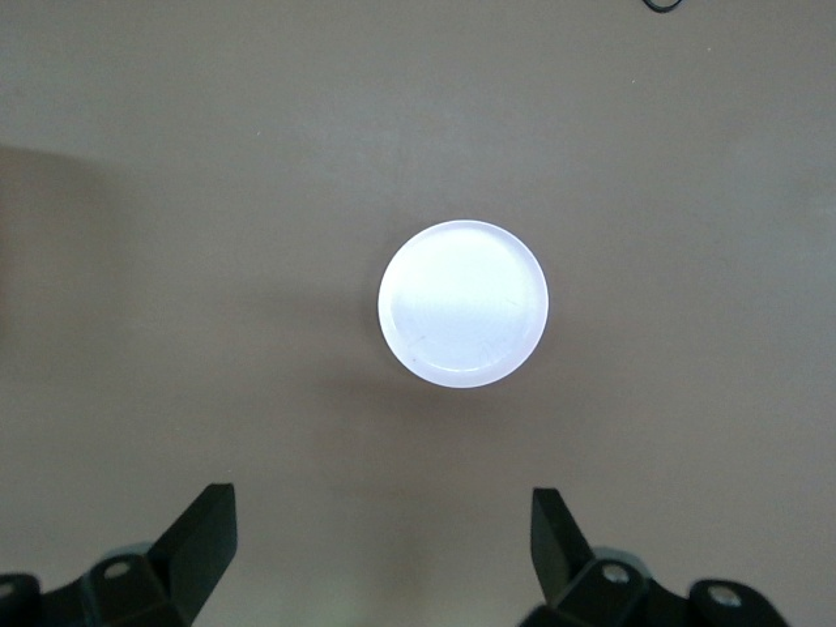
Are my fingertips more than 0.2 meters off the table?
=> yes
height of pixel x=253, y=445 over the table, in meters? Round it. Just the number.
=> 0.00
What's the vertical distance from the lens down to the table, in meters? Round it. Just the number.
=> 0.56
